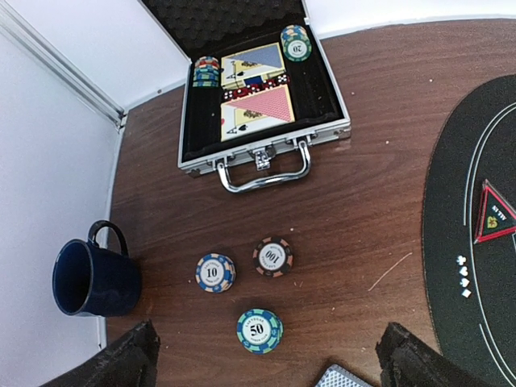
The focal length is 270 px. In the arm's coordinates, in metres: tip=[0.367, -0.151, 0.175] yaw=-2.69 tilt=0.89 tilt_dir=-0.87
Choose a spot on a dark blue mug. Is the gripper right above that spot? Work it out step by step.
Dark blue mug: at (95, 280)
Spot straight below the gripper: (318, 325)
Error right in the image ≈ -0.211 m
Error up in the image ≈ 0.031 m
Image right, in the arm's axes = (cos(yaw), sin(yaw)) = (cos(-2.69), sin(-2.69)) = (-0.900, -0.436)
Image up, in the arm's axes = (-sin(yaw), cos(yaw)) = (0.436, -0.900)
Move = error right * image right + error up * image up = -0.211 * (-0.900, -0.436) + 0.031 * (0.436, -0.900) = (0.203, 0.064) m
New position = tip + move = (0.367, -0.151) + (0.203, 0.064) = (0.570, -0.087) m
Distance to move = sqrt(0.203^2 + 0.064^2) = 0.213 m
Lined up (within 0.02 m)? 0.213 >= 0.02, so no
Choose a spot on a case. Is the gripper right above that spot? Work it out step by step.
Case: at (219, 28)
Spot straight below the gripper: (318, 325)
Error right in the image ≈ -0.100 m
Error up in the image ≈ 0.394 m
Image right, in the arm's axes = (cos(yaw), sin(yaw)) = (cos(-2.69), sin(-2.69)) = (-0.900, -0.436)
Image up, in the arm's axes = (-sin(yaw), cos(yaw)) = (0.436, -0.900)
Move = error right * image right + error up * image up = -0.100 * (-0.900, -0.436) + 0.394 * (0.436, -0.900) = (0.262, -0.311) m
New position = tip + move = (0.367, -0.151) + (0.262, -0.311) = (0.629, -0.462) m
Distance to move = sqrt(0.262^2 + (-0.311)^2) = 0.407 m
Lined up (within 0.02 m)? 0.407 >= 0.02, so no
